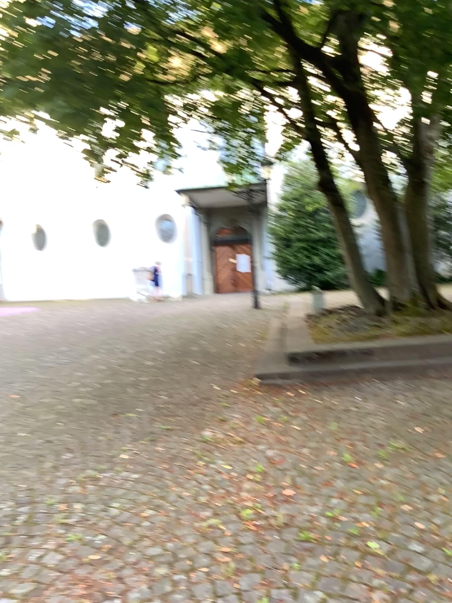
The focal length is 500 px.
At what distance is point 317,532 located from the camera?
2340 mm

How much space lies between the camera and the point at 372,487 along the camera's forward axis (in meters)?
2.72

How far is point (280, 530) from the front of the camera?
239cm

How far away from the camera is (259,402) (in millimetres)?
4578

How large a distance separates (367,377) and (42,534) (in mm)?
3388

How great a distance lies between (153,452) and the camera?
139 inches

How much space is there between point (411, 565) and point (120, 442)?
2.32 m

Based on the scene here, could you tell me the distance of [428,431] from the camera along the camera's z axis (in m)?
3.49

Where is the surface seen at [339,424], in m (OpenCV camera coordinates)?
(0.87, 0.98, 3.80)

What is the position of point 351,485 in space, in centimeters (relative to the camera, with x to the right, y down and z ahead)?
(70, 106, 278)

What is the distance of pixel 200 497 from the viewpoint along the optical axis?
9.22 feet

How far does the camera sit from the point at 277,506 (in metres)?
2.62

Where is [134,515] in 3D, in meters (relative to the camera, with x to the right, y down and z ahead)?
(-0.48, 1.17, 2.65)

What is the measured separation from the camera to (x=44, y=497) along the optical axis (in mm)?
2959
